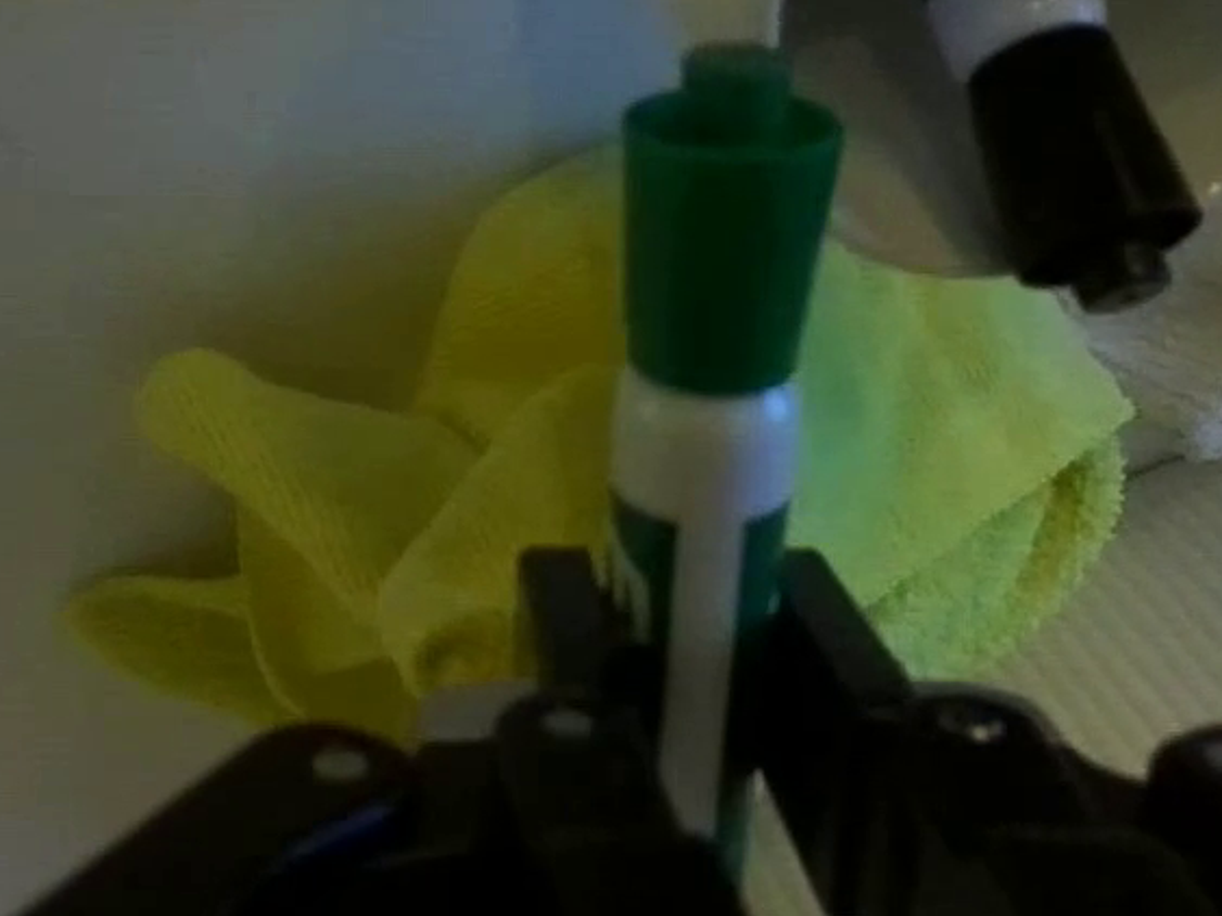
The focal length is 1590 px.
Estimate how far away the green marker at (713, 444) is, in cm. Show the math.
Real size ≈ 1.6 cm
Opposite edges: (615, 431), (795, 456)
Size in the image = √((795 - 615)² + (456 - 431)²) = 182 px
Distance = focal length × real size / size in the image = 1590 × 1.6 / 182 = 14.0 cm
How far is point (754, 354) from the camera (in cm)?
13.4
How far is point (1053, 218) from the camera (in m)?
0.155
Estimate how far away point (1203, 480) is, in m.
0.394
